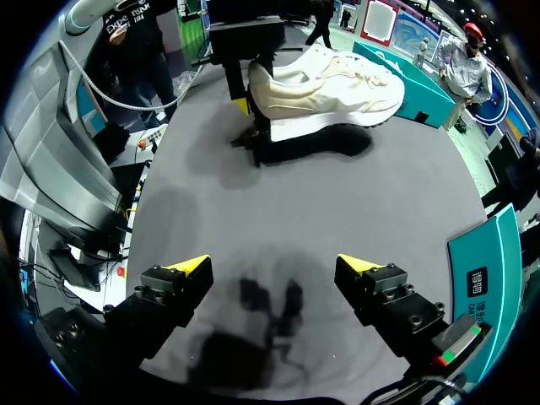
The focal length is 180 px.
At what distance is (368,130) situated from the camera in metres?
0.371

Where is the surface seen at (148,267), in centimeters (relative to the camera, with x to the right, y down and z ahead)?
(-19.5, 11.5, 21.0)

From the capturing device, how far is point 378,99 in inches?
8.06

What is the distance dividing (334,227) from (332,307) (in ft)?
0.392

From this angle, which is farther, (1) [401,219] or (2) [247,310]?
(1) [401,219]

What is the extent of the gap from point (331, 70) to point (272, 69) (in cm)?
8.3

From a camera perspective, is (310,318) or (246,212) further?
(246,212)

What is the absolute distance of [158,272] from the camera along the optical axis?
64 mm

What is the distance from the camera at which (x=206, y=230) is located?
24.6 cm

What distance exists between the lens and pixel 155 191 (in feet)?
0.898

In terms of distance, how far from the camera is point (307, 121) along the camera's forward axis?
23.8 centimetres

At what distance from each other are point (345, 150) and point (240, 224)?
0.804 ft

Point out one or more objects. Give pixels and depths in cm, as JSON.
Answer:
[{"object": "dark bench", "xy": [337, 219], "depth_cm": 26.1}, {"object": "white shoe", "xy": [333, 84], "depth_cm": 20.1}]

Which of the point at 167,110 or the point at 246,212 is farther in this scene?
the point at 167,110

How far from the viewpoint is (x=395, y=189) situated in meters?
0.292

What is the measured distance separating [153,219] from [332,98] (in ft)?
1.090

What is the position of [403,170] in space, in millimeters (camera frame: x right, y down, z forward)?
(289, -53, 318)

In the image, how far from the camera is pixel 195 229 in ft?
0.808
